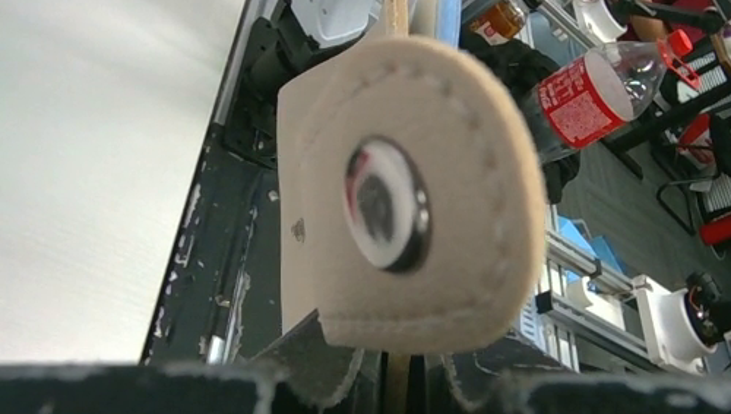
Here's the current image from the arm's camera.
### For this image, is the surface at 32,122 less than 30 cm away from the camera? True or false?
False

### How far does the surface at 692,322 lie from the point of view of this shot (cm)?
97.6 cm

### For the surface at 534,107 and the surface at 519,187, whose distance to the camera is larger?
The surface at 534,107

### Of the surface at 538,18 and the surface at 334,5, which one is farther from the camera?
The surface at 538,18

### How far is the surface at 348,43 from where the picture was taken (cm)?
59.0 cm

